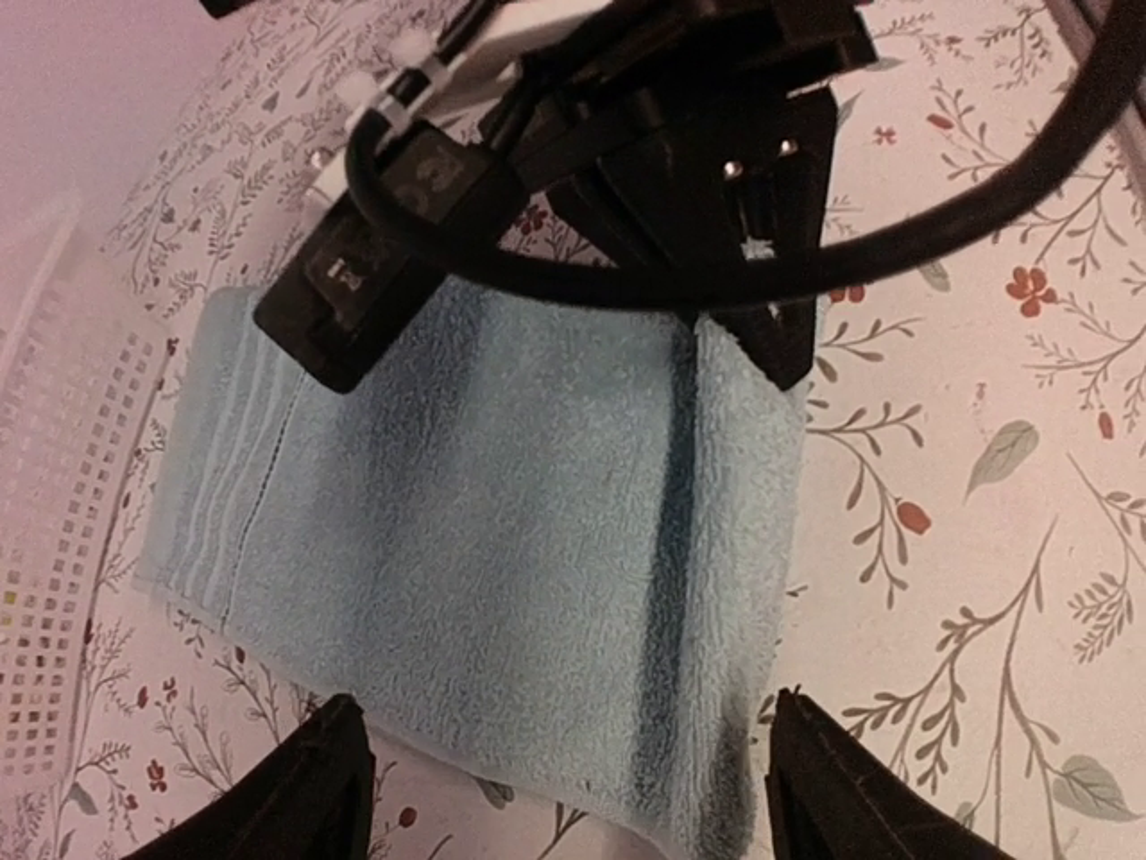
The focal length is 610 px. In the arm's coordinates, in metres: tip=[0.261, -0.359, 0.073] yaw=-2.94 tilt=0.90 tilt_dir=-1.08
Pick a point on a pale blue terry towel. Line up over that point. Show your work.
Pale blue terry towel: pixel (520, 541)
Going straight down, the gripper lands at: (642, 710)
Offset right in the image ≈ -0.034 m
Offset up in the image ≈ 0.046 m
Image right, in the arm's axes = (cos(yaw), sin(yaw)) = (cos(-2.94), sin(-2.94)) = (-0.980, -0.200)
Image up, in the arm's axes = (-sin(yaw), cos(yaw)) = (0.200, -0.980)
Move = offset right × image right + offset up × image up = -0.034 × (-0.980, -0.200) + 0.046 × (0.200, -0.980) = (0.043, -0.038) m
Target = tip + move = (0.261, -0.359) + (0.043, -0.038) = (0.304, -0.397) m
Length of the move = √(0.043² + (-0.038)²) = 0.057 m
Lined up before the move (within 0.02 m)? 0.057 ≥ 0.02, so no
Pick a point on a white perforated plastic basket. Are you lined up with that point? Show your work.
White perforated plastic basket: pixel (81, 350)
Going straight down, the gripper lands at: (642, 710)
Offset right in the image ≈ -0.257 m
Offset up in the image ≈ 0.134 m
Image right, in the arm's axes = (cos(yaw), sin(yaw)) = (cos(-2.94), sin(-2.94)) = (-0.980, -0.200)
Image up, in the arm's axes = (-sin(yaw), cos(yaw)) = (0.200, -0.980)
Move = offset right × image right + offset up × image up = -0.257 × (-0.980, -0.200) + 0.134 × (0.200, -0.980) = (0.279, -0.080) m
Target = tip + move = (0.261, -0.359) + (0.279, -0.080) = (0.540, -0.439) m
Length of the move = √(0.279² + (-0.080)²) = 0.290 m
Lined up (within 0.02 m)? 0.290 ≥ 0.02, so no
